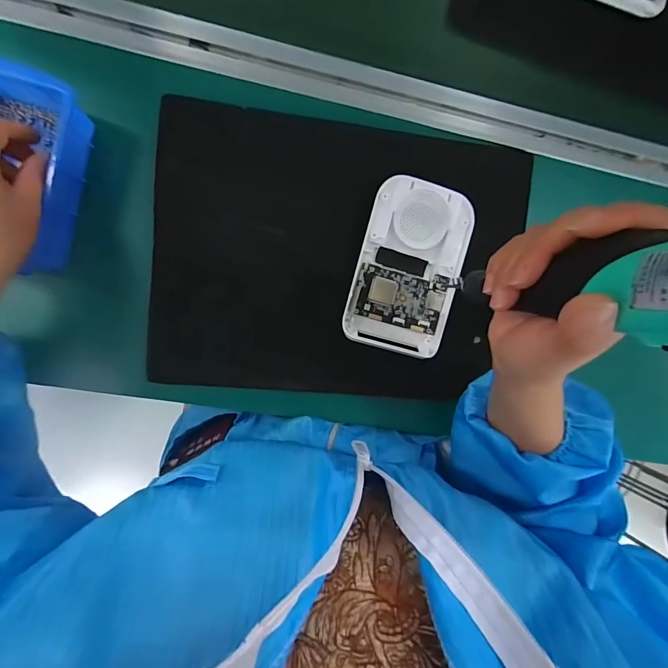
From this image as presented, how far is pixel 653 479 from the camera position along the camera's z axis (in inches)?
45.71

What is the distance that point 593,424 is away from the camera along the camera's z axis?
29.6 centimetres

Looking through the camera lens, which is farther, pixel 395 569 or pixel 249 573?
pixel 395 569

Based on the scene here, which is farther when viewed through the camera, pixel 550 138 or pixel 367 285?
pixel 550 138

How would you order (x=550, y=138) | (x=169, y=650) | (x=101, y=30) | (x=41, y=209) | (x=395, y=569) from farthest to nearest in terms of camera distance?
(x=550, y=138)
(x=101, y=30)
(x=41, y=209)
(x=395, y=569)
(x=169, y=650)

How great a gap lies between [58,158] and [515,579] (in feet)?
1.380

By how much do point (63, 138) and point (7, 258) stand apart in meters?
0.101

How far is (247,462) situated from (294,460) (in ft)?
0.096

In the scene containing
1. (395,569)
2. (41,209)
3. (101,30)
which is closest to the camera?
(395,569)

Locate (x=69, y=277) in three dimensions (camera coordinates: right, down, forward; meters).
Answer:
(-0.233, -0.050, 0.338)

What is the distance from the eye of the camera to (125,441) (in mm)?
609

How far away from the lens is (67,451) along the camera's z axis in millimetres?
554

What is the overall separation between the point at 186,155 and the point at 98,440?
1.507 feet

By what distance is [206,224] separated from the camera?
354 millimetres

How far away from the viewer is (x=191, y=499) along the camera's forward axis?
0.211 metres

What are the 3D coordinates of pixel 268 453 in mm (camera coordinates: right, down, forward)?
(-43, 78, 249)

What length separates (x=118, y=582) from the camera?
167mm

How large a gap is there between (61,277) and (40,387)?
0.916ft

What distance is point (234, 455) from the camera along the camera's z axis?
0.805 feet

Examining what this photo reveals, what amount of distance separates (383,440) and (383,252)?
0.582 feet

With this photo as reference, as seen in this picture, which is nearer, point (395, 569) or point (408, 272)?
point (395, 569)

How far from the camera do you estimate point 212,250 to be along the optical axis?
36.2 cm

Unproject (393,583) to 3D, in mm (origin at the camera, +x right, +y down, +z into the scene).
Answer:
(32, 132, 203)
